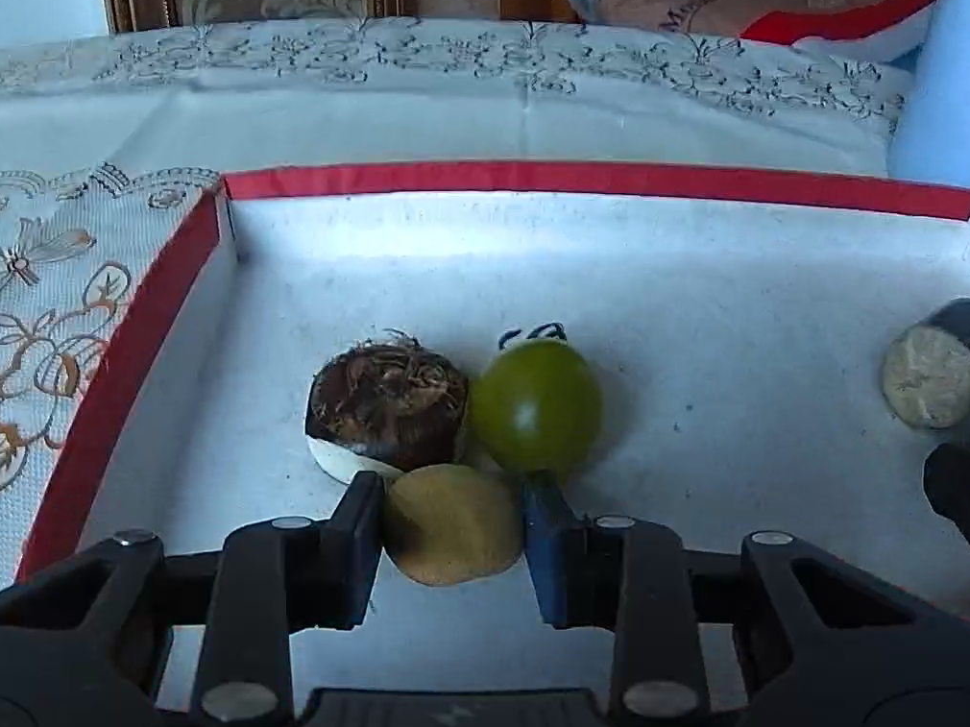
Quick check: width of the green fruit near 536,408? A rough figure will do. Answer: 3 cm
